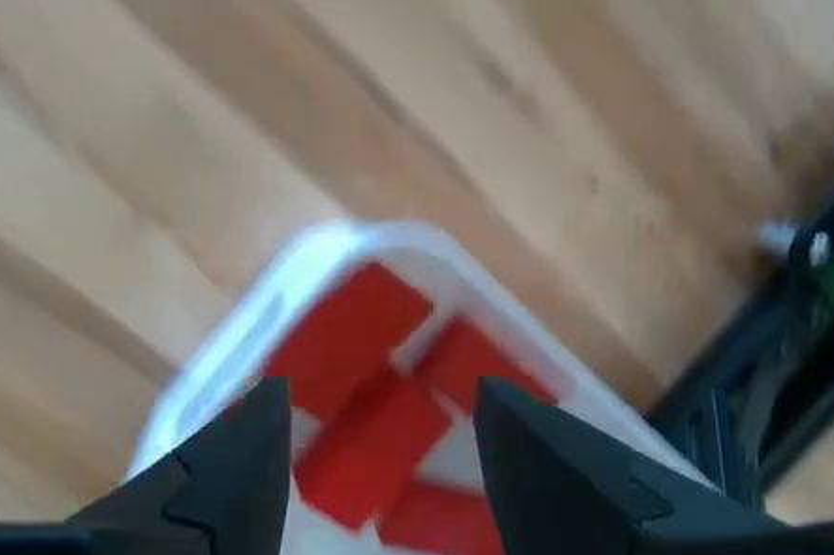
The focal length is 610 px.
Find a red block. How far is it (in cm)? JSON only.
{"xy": [354, 469], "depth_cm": 23.0}
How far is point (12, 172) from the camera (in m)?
0.21
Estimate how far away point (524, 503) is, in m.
0.08
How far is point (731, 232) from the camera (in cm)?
28.5
